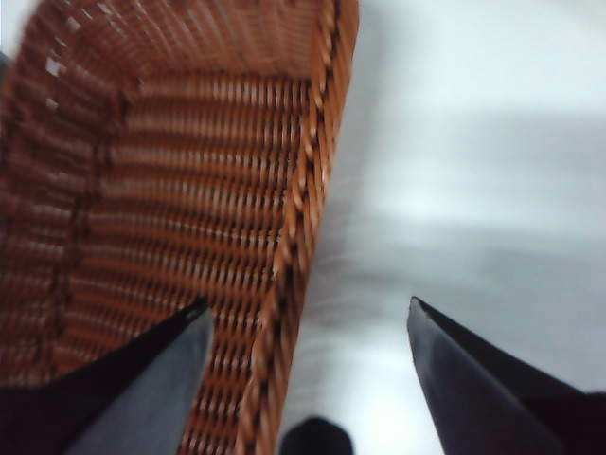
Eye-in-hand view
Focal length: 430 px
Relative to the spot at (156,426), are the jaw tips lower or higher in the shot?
higher

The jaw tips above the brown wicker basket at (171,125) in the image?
no

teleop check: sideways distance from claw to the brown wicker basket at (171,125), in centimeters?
8.6 cm left

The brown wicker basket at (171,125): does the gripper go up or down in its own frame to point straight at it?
up

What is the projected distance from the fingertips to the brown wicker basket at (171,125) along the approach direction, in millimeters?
156 mm

